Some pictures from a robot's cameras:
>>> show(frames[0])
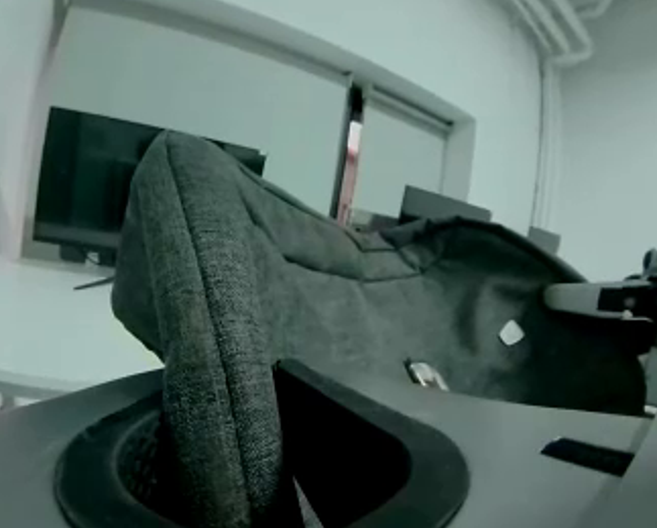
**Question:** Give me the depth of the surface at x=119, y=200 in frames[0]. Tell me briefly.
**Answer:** Its depth is about 662 mm.

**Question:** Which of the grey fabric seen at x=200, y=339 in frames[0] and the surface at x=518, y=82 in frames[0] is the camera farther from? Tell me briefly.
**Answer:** That's the surface at x=518, y=82 in frames[0].

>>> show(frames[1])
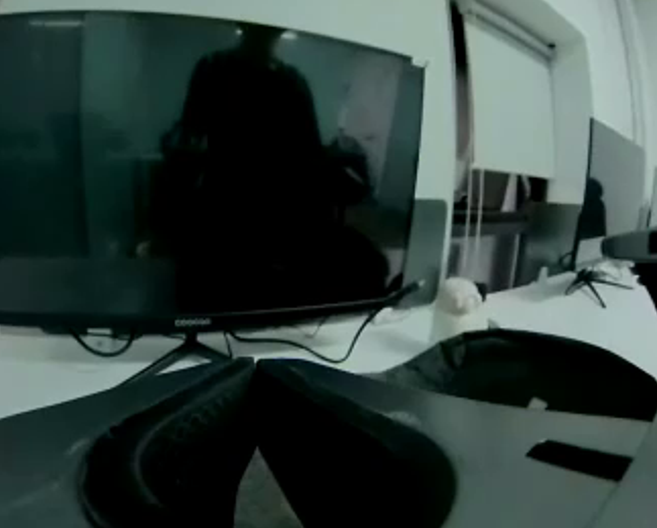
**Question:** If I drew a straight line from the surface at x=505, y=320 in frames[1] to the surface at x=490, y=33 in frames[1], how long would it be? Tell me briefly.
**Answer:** Best guess: 1070 mm.

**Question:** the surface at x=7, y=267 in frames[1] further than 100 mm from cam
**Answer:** Yes.

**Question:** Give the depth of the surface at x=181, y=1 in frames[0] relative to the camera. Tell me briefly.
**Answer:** Approximately 770 mm.

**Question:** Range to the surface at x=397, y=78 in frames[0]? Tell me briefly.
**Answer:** About 1338 mm from the camera.

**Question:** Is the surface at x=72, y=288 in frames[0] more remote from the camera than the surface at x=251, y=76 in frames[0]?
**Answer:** No.

